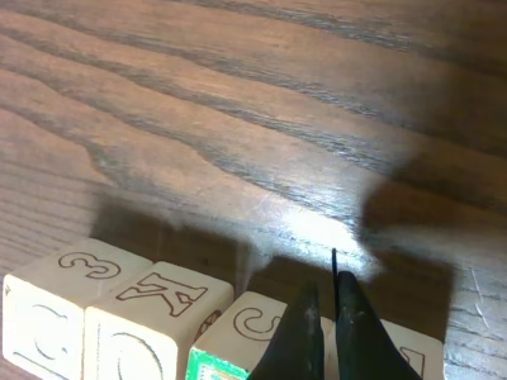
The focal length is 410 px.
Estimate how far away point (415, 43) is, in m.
0.10
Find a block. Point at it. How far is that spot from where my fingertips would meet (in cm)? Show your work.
Where the fingertips would meet: pixel (314, 308), depth ≈ 9.5 cm
Block: pixel (146, 323), depth ≈ 10.6 cm
Ahead = object depth - fingertip depth = 10.6 - 9.5 = 1.1 cm
Right of the fingertips ≈ -4.4 cm
Down from the fingertips ≈ 0.8 cm
Total distance = √(ahead² + right² + down²) = √(1.1² + (-4.4)² + 0.8²) = 4.6 cm
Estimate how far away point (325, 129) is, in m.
0.11
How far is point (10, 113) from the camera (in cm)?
14.8
